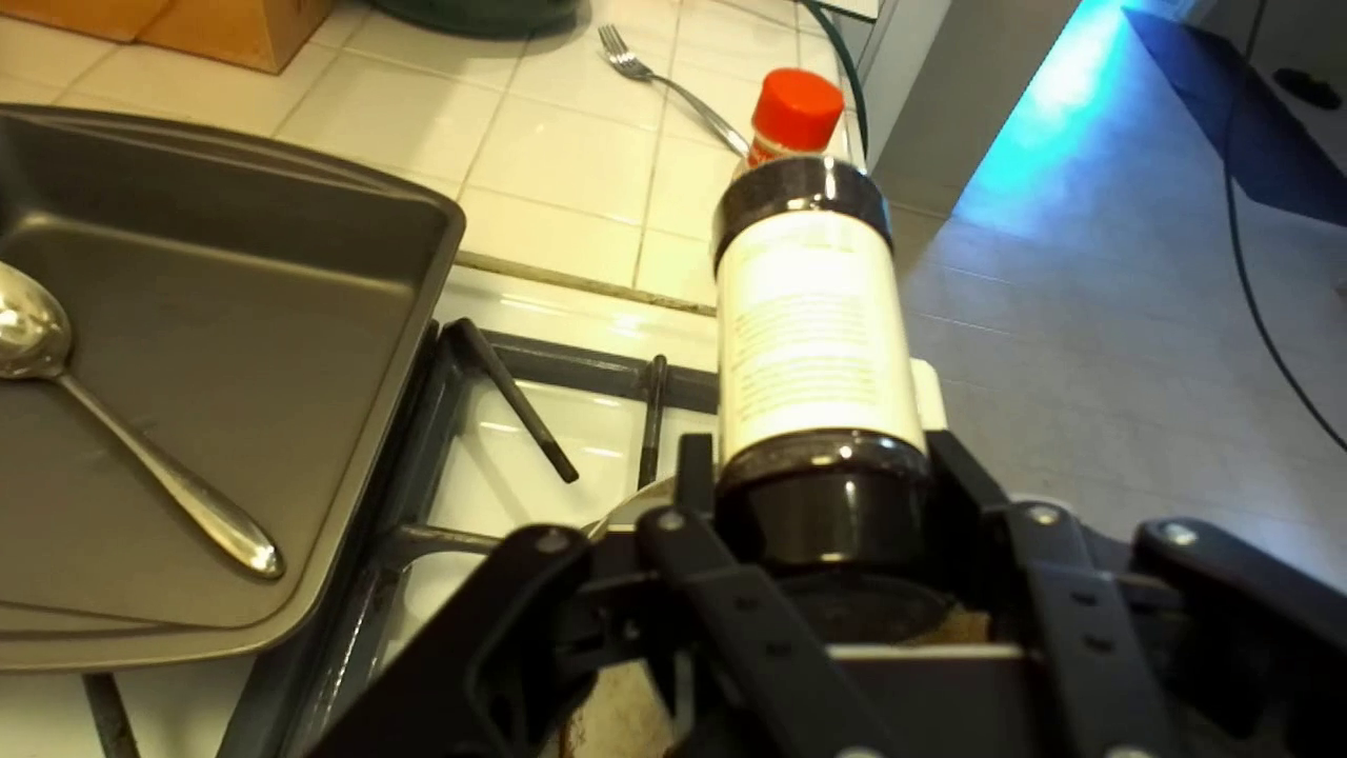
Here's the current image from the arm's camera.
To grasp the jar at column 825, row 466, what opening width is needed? The jar at column 825, row 466 measures 1.6 inches across.
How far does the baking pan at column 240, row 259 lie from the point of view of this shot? The camera is separated from the baking pan at column 240, row 259 by 14.6 inches.
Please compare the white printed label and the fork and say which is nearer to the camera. Comparing how far the white printed label and the fork are from the camera, the nearer is the white printed label.
